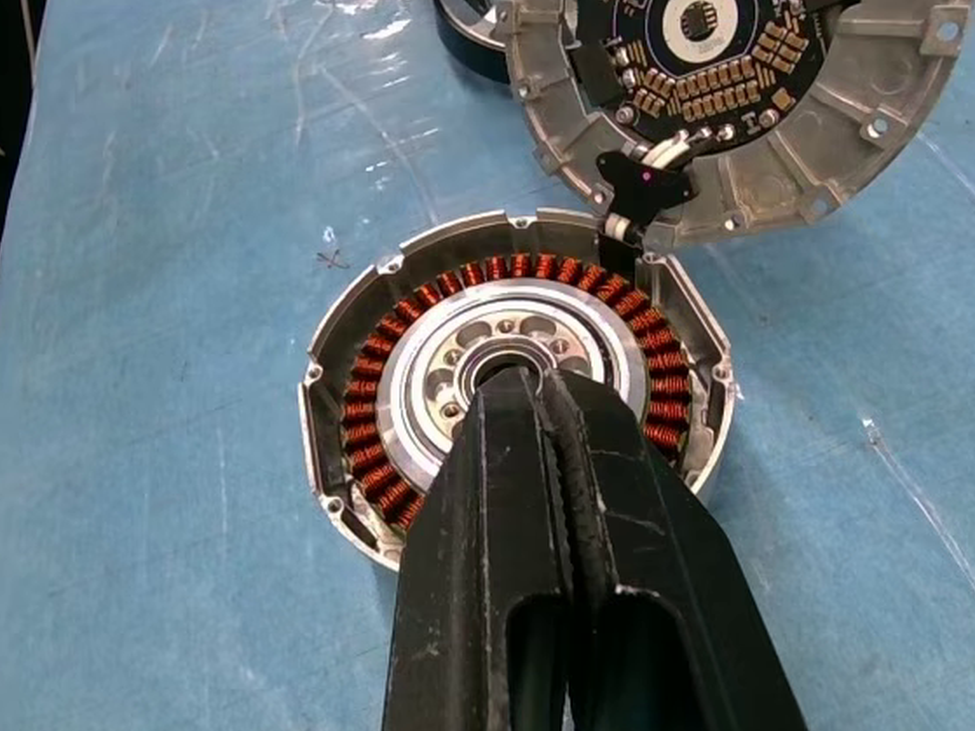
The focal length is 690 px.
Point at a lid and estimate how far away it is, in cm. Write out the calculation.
Location: (789, 37)
Opposite edges: (511, 79), (946, 79)
Span in pixels = 946 - 511 = 435 px
True span: about 8.6 cm
Depth = focal length * true span / span in pixels = 690 * 8.6 / 435 = 13.6 cm
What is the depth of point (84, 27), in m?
0.354
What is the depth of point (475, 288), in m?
0.163
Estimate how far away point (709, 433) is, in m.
0.138
